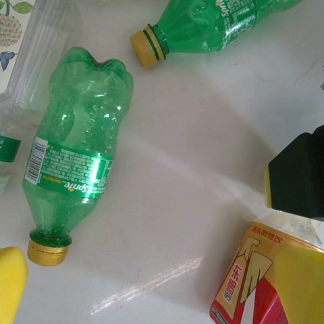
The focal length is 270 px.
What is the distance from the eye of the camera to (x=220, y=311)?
0.694ft

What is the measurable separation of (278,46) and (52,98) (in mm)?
220

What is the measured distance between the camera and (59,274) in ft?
0.726

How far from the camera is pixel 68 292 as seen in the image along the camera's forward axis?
222 millimetres

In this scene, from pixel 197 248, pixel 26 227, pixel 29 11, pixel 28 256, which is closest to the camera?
pixel 29 11

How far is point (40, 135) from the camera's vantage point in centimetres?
17.6

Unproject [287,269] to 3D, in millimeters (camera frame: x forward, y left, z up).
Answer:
(88, -40, -35)

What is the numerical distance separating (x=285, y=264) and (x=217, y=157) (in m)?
0.165

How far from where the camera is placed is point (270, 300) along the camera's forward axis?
18.4cm

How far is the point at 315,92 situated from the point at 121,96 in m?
0.198

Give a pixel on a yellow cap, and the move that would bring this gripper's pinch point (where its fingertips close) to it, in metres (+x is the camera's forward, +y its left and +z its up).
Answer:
(48,254), offset (0.096, 0.079, -0.033)

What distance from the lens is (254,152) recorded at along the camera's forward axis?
0.255 metres

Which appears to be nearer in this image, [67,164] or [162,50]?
[67,164]

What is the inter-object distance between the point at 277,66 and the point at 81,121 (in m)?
0.199

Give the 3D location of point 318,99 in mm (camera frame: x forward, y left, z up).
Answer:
(269, -153, 61)

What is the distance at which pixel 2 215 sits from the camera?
0.216 metres

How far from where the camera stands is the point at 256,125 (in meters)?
0.257

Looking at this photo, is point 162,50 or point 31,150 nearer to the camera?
point 31,150
